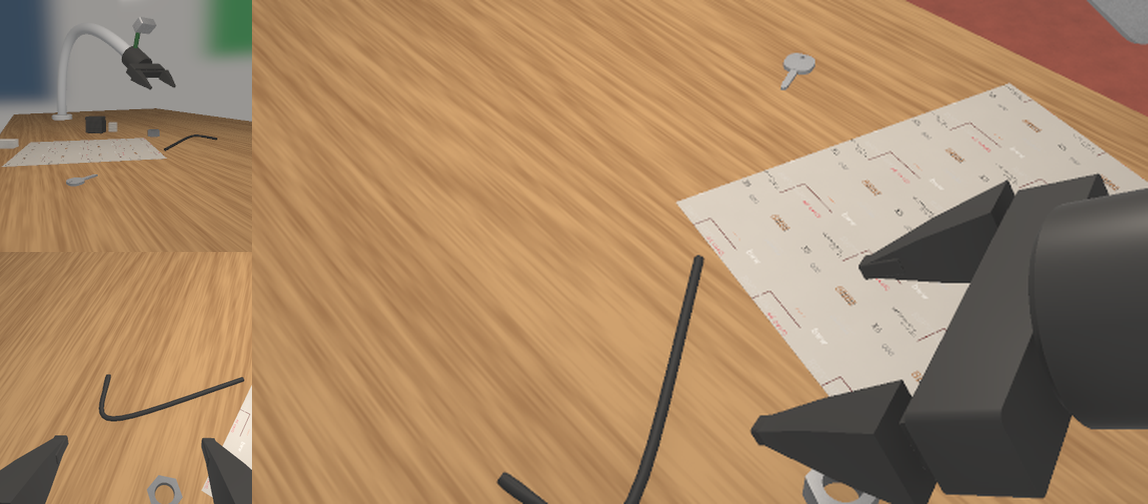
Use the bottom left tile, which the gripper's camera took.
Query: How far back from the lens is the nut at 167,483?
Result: 25.5cm
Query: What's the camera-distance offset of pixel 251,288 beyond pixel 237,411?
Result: 11.1cm
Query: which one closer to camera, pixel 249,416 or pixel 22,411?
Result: pixel 249,416
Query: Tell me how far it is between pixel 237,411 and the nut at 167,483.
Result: 12.6cm
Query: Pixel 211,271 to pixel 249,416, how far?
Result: 28.7cm
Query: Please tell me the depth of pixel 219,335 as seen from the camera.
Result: 36.7cm
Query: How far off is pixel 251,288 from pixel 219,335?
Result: 12.6cm
